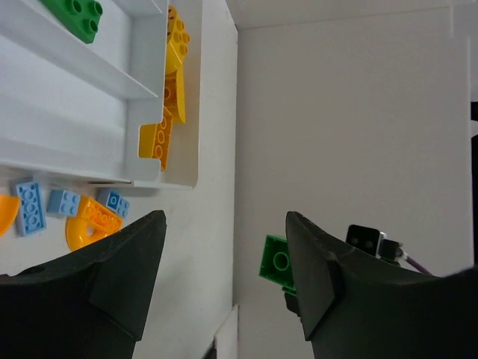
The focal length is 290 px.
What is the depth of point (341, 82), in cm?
71.6
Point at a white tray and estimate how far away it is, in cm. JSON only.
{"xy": [77, 100], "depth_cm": 21.0}
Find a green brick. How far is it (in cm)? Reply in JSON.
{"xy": [276, 269], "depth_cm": 21.8}
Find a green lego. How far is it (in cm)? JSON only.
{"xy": [80, 15], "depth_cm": 19.9}
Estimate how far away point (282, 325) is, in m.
0.71
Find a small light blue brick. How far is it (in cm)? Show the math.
Location: (63, 202)
Edges: (61, 214), (66, 190)
Size in pixels = √((66 − 61)² + (214 − 190)²) = 25 px
Real size ≈ 1.6 cm
Depth = focal length × real size ÷ size in pixels = 290 × 1.6 ÷ 25 = 18.6 cm
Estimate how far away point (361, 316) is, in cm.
6.1
